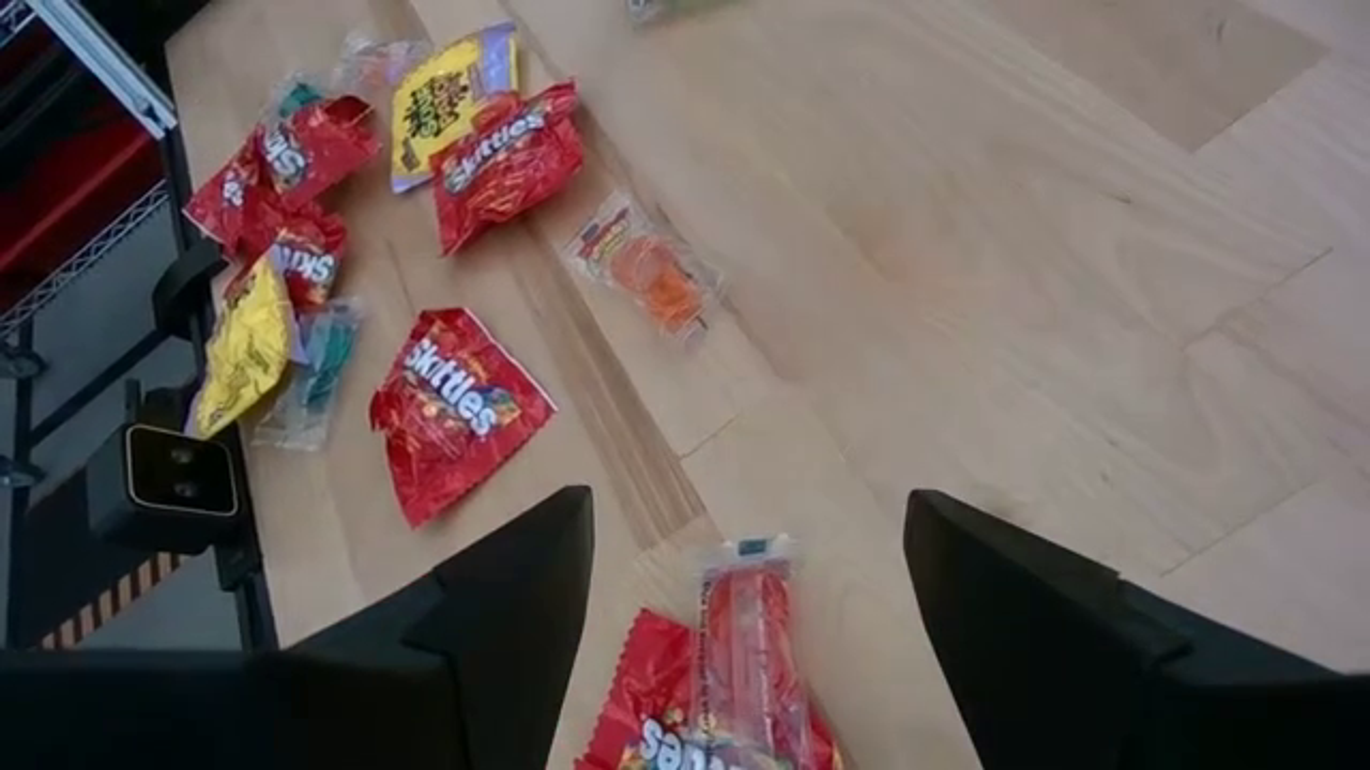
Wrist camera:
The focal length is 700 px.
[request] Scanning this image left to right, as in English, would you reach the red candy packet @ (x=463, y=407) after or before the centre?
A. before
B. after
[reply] A. before
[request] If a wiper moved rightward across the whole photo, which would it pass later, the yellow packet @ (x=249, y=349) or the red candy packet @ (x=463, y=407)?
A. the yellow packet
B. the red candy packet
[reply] B. the red candy packet
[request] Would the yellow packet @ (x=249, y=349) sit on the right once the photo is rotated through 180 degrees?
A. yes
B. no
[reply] A. yes
